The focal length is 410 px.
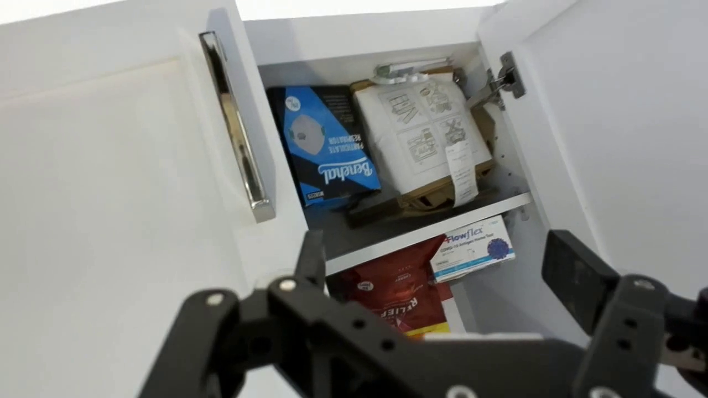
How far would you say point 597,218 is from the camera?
20.15 inches

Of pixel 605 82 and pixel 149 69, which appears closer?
pixel 149 69

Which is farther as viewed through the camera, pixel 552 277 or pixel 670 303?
pixel 552 277

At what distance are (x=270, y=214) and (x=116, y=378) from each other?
18.7cm

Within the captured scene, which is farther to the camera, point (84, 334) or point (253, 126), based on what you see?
point (253, 126)

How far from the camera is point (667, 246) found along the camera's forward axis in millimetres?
452

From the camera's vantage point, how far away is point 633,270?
19.18 inches

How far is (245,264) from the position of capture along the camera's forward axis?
0.385 m

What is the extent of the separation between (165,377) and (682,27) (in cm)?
52.3

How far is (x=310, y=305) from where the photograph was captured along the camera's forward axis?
10.5cm

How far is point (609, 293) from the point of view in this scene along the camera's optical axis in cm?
12.2

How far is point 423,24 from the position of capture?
1.891ft

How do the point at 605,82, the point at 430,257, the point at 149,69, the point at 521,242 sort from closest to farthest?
the point at 149,69, the point at 605,82, the point at 430,257, the point at 521,242

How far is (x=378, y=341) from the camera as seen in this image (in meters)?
0.086

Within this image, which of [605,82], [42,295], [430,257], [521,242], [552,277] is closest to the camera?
[552,277]

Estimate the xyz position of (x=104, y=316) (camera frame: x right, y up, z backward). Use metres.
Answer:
(-0.212, -0.098, -0.342)

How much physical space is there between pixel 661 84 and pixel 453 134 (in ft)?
0.877

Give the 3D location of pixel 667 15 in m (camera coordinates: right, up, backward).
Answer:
(0.313, 0.185, -0.409)

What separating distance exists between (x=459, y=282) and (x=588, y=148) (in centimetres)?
38.8

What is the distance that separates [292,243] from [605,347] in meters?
0.340

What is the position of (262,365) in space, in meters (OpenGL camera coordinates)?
(-0.027, -0.047, -0.116)

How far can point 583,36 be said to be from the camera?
479 mm

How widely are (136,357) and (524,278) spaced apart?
21.87 inches
